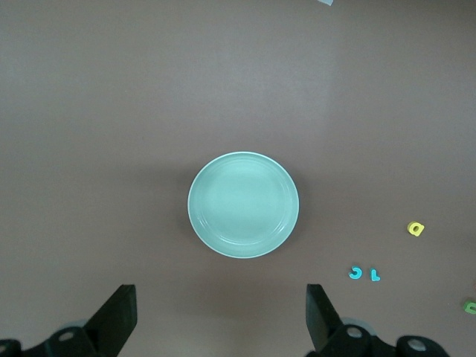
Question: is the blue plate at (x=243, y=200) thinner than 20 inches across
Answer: Yes

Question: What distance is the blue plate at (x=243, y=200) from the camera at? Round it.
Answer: Around 53 centimeters.

